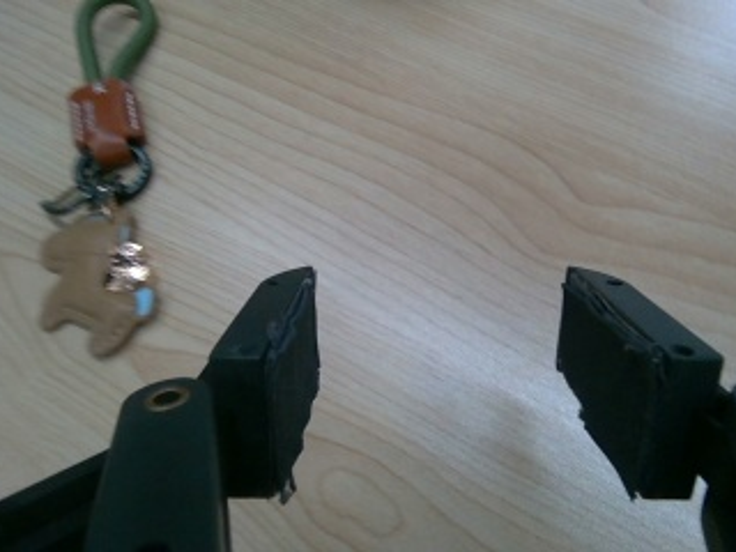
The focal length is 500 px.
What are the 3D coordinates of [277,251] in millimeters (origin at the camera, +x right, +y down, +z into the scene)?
(-31, -8, 176)

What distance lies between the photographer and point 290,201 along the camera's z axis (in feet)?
0.607

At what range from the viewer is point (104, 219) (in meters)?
0.185

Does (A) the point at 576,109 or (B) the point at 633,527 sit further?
(A) the point at 576,109

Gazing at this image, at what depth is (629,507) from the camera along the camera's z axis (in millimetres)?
127

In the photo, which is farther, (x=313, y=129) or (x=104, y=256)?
(x=313, y=129)

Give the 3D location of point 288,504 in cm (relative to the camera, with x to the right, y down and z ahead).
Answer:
(-2.2, 6.3, 14.0)

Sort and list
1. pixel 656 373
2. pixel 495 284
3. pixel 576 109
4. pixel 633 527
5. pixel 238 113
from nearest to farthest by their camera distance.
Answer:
pixel 656 373
pixel 633 527
pixel 495 284
pixel 576 109
pixel 238 113

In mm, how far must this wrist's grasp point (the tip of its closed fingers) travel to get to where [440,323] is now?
46

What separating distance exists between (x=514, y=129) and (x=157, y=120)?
0.145 metres

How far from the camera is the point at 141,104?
0.717 feet

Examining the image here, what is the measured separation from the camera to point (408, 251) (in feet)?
0.555

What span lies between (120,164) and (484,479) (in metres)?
0.174

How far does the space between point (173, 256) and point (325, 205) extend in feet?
0.185

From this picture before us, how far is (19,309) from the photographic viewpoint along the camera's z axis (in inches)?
7.11

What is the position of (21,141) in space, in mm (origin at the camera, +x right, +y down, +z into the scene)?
(-146, -57, 218)

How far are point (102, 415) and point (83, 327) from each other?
0.032m

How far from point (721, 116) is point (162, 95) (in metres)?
0.224

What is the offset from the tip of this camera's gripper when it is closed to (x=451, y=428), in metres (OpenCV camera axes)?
(0.009, 0.037, 0.030)

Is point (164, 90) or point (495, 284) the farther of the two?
point (164, 90)

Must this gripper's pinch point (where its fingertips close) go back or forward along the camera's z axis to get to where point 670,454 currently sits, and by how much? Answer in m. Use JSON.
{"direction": "back", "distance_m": 0.043}

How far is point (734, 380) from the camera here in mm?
137

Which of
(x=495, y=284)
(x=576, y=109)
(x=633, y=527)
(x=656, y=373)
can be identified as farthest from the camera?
(x=576, y=109)

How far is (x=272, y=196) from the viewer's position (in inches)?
7.36

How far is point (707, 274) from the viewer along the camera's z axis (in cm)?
15.2

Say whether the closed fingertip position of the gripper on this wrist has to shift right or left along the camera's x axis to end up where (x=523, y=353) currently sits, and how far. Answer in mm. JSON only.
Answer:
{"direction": "right", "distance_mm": 32}

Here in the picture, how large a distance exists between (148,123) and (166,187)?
0.037 metres
